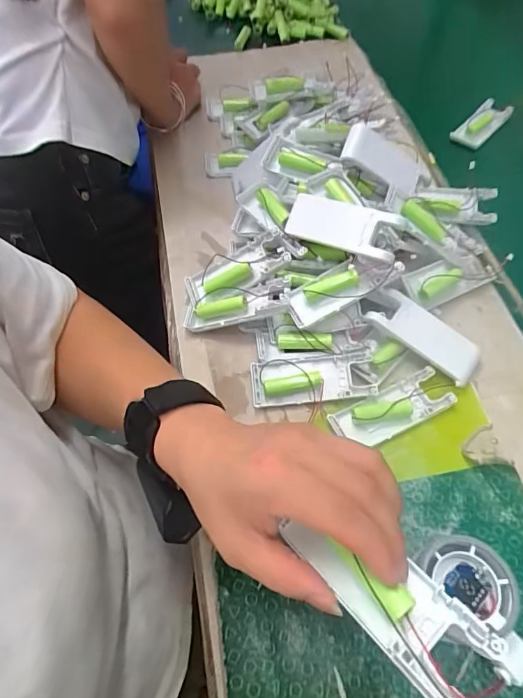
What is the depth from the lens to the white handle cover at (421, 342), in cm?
39.4
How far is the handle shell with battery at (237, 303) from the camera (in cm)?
41.0
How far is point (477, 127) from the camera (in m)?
0.579
